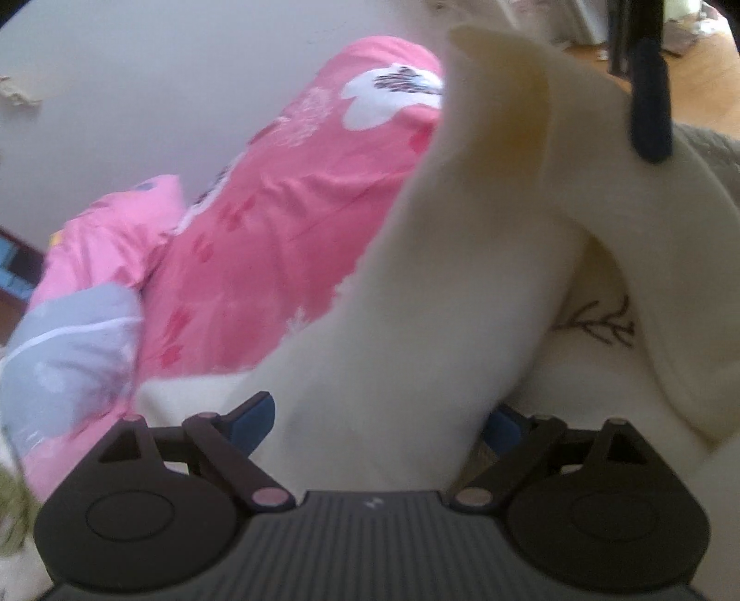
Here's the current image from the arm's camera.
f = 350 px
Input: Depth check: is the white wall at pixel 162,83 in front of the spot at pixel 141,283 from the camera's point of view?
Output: Nope
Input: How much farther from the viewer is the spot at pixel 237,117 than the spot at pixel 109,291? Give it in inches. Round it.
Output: 23 inches
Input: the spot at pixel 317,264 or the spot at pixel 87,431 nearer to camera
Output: The spot at pixel 317,264
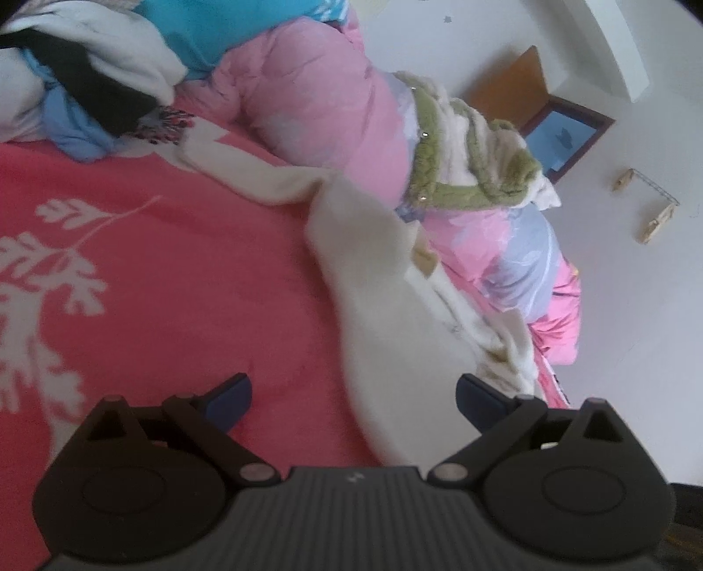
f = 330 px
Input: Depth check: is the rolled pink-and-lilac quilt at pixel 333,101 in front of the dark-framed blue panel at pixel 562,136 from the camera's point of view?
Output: Yep
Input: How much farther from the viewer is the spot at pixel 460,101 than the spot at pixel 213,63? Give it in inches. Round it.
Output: 9 inches
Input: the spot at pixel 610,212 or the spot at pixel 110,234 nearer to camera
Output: The spot at pixel 110,234
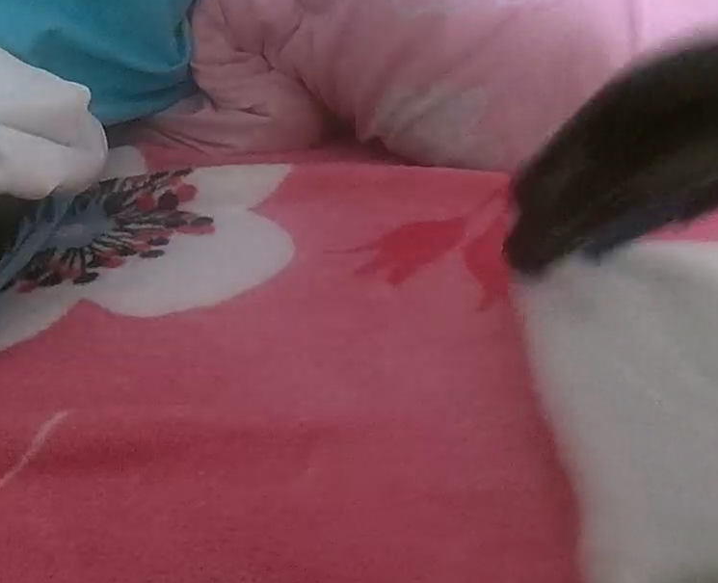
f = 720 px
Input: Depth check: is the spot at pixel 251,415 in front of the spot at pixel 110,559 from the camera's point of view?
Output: Nope
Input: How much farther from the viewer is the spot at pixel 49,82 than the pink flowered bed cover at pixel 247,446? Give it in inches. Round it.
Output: 4 inches
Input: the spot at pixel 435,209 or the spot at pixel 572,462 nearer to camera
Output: The spot at pixel 572,462
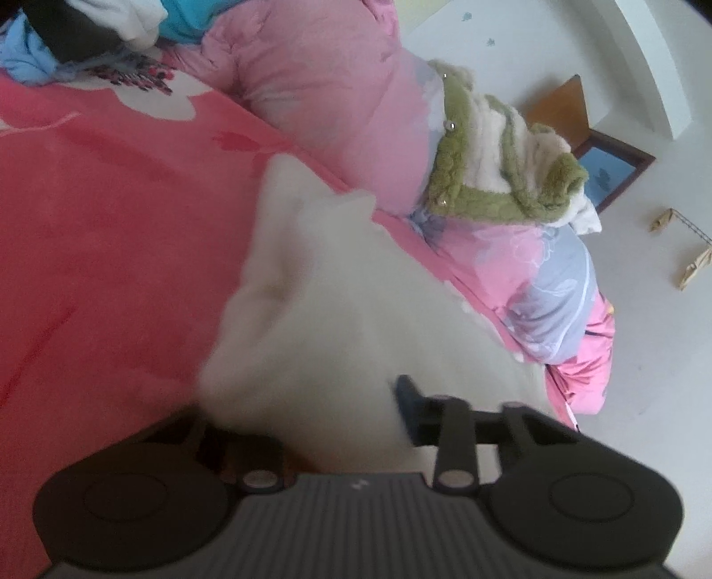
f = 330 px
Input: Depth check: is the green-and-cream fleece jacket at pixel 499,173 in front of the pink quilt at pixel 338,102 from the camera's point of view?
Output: Nope
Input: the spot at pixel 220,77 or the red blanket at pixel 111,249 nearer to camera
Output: The red blanket at pixel 111,249
